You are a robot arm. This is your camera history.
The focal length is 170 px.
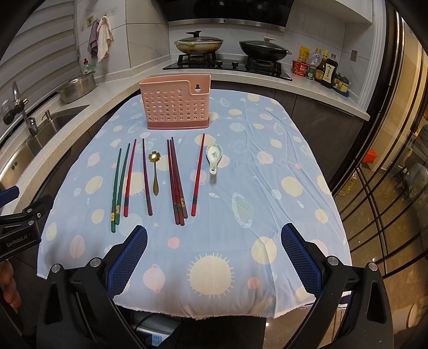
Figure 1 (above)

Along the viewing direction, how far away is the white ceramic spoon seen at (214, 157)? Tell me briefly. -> I'd estimate 37.4 cm.
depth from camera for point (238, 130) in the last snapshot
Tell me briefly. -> Around 45.9 cm.
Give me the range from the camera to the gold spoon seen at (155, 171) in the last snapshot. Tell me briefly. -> Close to 34.2 cm.
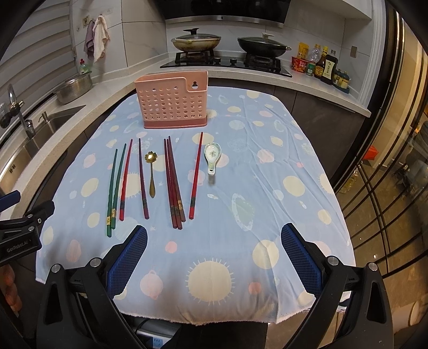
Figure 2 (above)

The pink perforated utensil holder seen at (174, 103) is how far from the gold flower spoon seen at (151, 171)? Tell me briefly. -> My estimate is 18.6 cm.
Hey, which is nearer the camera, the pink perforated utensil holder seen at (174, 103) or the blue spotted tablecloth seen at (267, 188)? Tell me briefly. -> The blue spotted tablecloth, by the look of it.
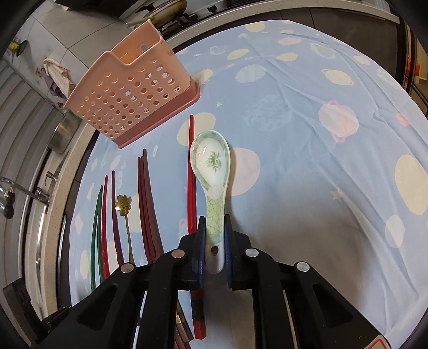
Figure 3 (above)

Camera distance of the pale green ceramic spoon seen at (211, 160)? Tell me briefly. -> The pale green ceramic spoon seen at (211, 160) sits about 14.7 cm away.
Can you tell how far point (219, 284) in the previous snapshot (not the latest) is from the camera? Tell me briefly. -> Around 19.9 cm.
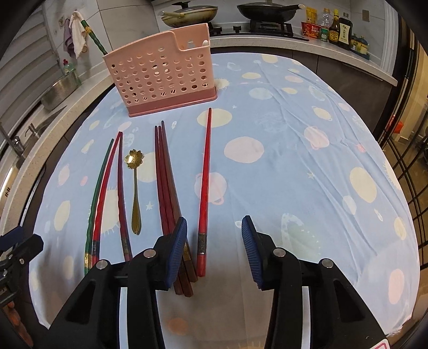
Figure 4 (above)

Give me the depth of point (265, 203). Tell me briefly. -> Around 15.8 cm.
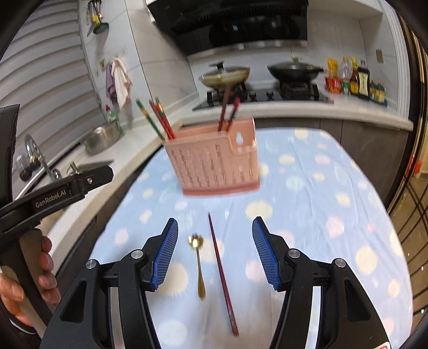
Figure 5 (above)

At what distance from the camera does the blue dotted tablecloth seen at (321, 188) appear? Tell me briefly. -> It's about 31.8 cm away.
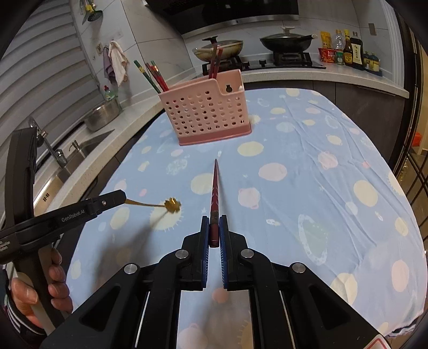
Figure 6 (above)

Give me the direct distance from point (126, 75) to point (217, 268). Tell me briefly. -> approx 106.1 cm
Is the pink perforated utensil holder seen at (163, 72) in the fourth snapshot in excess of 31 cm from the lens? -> No
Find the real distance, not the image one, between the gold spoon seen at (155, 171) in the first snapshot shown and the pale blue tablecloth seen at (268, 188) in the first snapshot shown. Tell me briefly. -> Estimated: 23.8 cm.
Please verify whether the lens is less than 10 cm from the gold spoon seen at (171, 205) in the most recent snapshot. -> No
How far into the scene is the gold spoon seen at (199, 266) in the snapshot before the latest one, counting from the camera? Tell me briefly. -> Its depth is about 25.1 cm.
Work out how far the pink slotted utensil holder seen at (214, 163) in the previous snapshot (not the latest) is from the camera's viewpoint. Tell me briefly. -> I'd estimate 32.7 cm.
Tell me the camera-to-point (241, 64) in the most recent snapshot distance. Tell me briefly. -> Roughly 84.4 cm from the viewpoint.
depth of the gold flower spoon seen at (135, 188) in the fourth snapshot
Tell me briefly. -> The gold flower spoon seen at (135, 188) in the fourth snapshot sits about 18.9 cm away.
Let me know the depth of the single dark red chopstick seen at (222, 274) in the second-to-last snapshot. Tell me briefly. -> Somewhere near 23.1 cm.
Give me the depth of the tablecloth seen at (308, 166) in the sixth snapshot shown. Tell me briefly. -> It's 25.4 cm away.
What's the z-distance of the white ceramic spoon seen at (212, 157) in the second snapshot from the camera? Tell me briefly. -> Roughly 35.9 cm.
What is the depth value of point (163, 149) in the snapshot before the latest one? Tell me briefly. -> Looks like 64.6 cm.
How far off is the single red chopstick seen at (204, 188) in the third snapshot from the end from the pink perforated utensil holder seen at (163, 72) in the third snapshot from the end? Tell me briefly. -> Close to 20.5 cm.
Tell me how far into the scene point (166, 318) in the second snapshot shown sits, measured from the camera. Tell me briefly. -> 16.2 cm, roughly.
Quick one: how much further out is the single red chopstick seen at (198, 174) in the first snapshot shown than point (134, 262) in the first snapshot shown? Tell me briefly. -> That's about 25.0 cm.
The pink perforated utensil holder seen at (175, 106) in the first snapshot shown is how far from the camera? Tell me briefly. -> 39.8 cm from the camera.
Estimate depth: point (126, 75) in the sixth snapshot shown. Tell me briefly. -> I'd say 74.2 cm.
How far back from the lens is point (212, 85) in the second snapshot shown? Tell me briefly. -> It's 75.2 cm away.
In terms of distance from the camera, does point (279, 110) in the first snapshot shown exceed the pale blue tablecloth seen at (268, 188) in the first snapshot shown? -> Yes
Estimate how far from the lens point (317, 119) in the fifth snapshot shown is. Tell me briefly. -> I'd estimate 60.1 cm.
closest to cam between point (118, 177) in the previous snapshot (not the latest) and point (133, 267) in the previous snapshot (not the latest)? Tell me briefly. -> Point (133, 267) in the previous snapshot (not the latest) is nearer the lens.
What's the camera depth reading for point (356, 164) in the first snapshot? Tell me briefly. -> The camera is 82.7 cm from point (356, 164) in the first snapshot.
